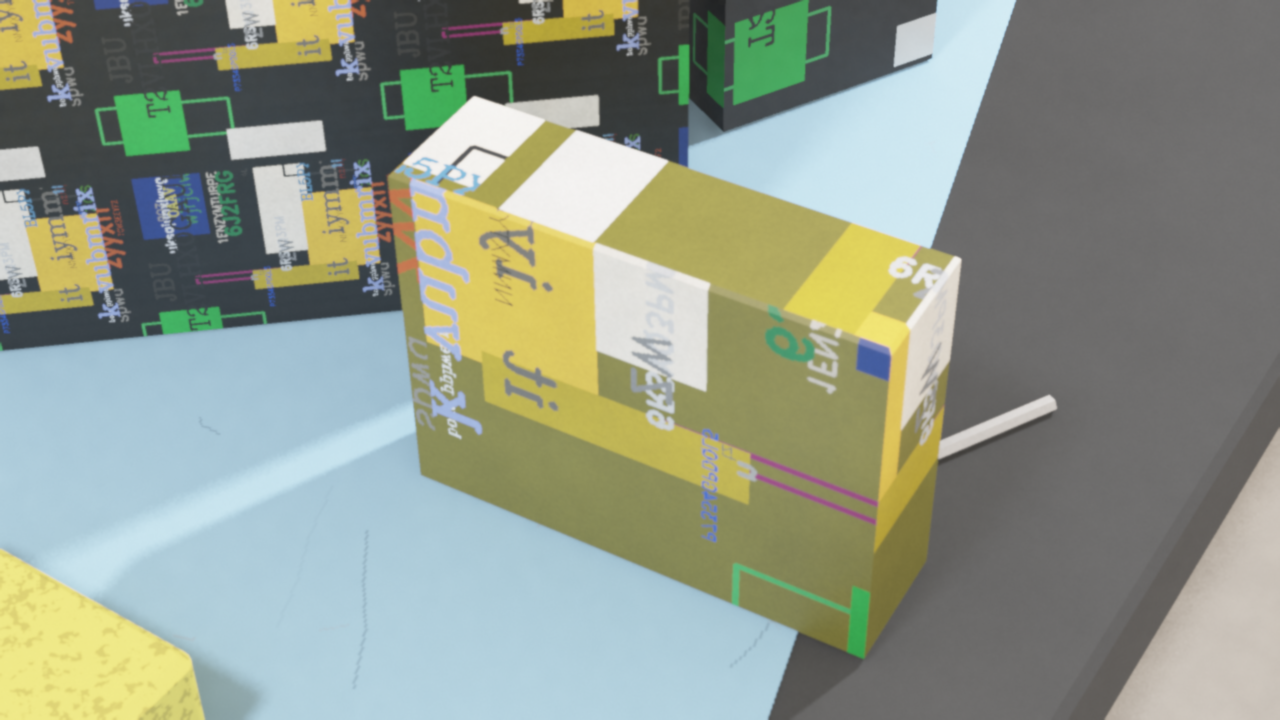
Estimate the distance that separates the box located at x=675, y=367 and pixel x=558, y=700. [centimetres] 6.2 cm
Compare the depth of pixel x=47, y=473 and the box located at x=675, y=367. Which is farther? pixel x=47, y=473
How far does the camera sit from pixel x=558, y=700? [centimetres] 36.8 cm
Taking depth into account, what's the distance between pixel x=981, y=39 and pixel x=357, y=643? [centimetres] 22.7 cm
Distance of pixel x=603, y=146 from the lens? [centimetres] 36.4 cm
